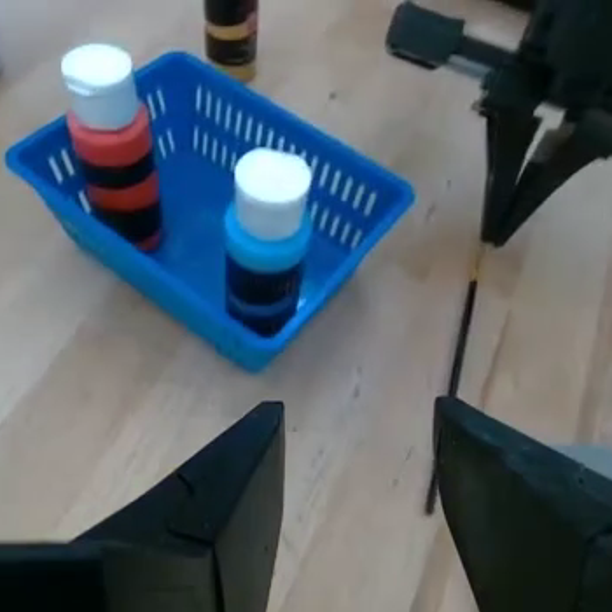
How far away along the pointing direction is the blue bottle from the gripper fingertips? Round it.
About 4 inches.
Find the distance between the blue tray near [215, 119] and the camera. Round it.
About 12 inches.
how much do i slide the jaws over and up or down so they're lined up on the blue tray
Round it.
Left: 2 inches; up: 2 inches.
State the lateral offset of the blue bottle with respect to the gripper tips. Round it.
Left: 1 inch.
